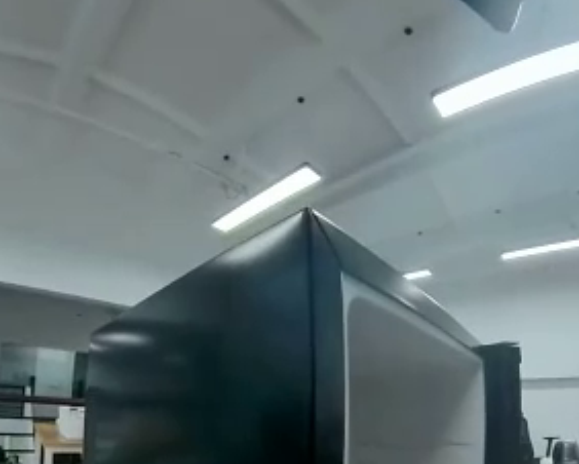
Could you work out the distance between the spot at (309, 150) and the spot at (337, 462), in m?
Somewhere around 3.626 meters.
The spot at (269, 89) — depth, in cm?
It's 298.1 centimeters away.
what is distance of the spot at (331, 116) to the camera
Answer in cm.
Close to 322.9 centimeters.
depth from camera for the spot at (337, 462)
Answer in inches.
About 3.9 inches from the camera.
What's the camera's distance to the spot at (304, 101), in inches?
The depth is 121.8 inches.
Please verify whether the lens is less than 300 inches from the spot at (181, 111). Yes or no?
Yes
